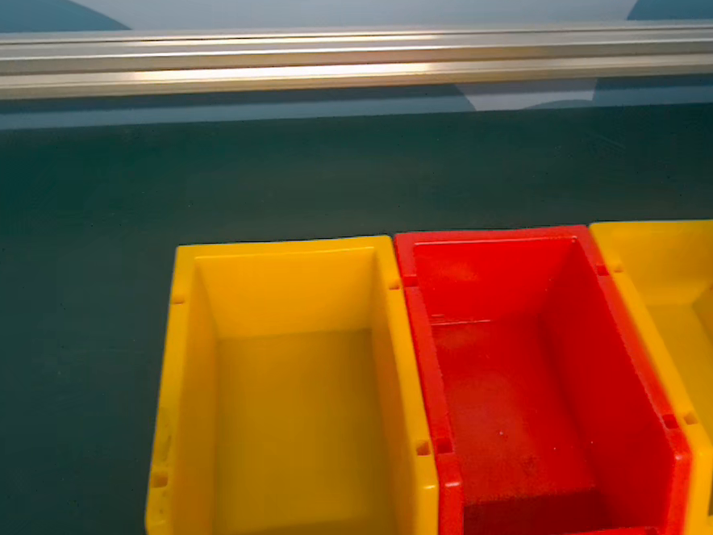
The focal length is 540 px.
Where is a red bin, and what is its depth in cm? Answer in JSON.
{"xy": [562, 448], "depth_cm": 32.7}
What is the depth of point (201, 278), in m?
0.302
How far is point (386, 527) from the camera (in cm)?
29.4
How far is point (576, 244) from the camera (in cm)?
32.1
